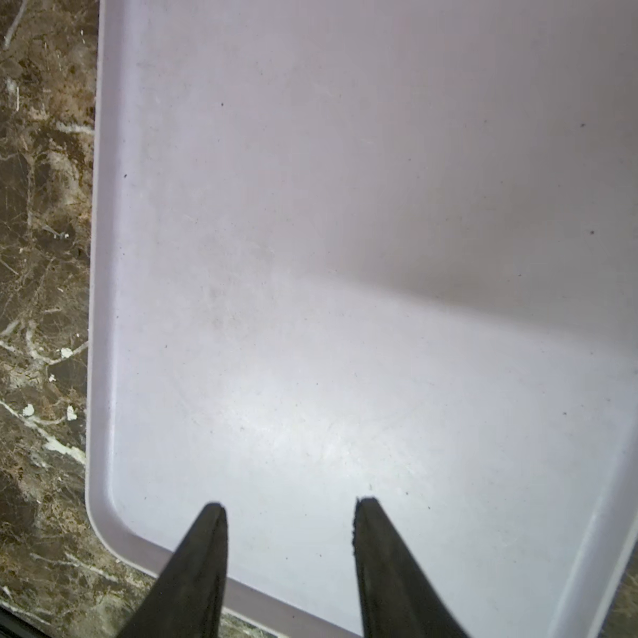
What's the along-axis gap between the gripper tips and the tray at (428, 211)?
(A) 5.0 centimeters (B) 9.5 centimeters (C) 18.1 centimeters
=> B
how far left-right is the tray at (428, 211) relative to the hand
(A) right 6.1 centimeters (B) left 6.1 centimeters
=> A
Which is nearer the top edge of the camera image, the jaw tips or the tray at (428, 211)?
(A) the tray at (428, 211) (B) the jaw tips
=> A
